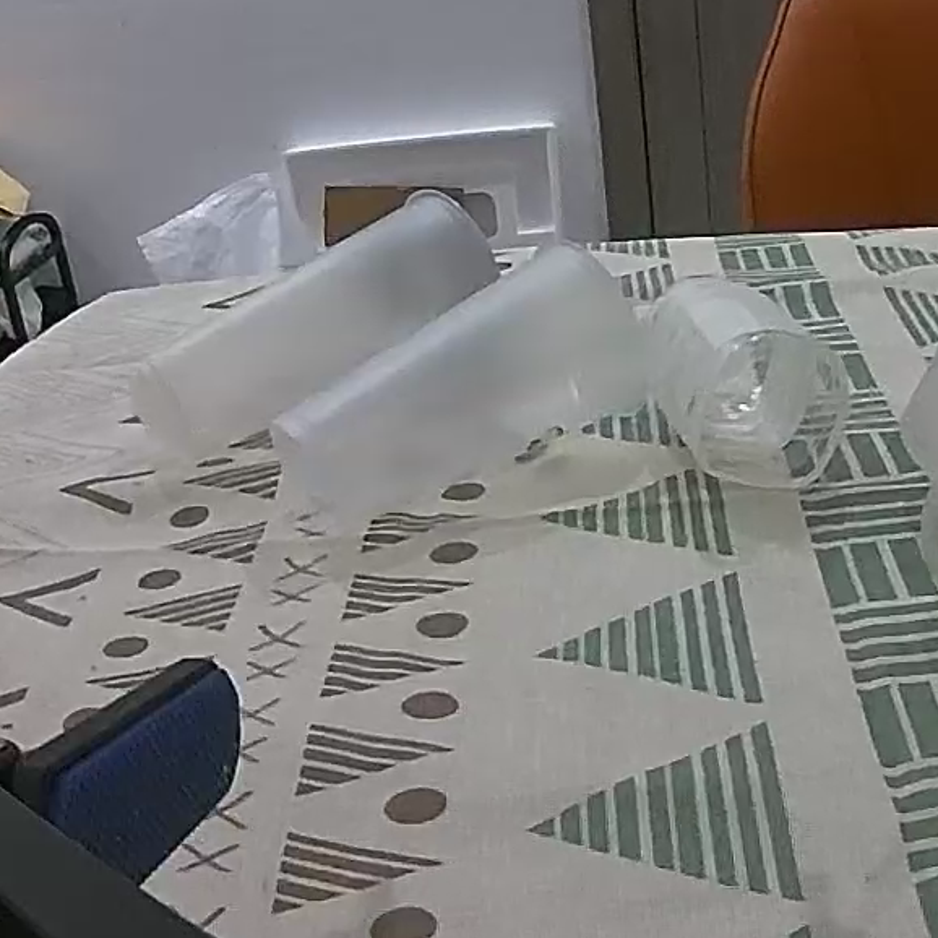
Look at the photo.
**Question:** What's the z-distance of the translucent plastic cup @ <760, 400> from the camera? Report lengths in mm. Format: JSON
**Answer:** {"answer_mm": 490}

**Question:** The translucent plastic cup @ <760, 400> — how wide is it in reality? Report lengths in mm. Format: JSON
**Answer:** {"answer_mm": 68}

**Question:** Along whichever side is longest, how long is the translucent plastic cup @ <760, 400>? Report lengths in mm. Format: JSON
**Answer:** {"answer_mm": 98}

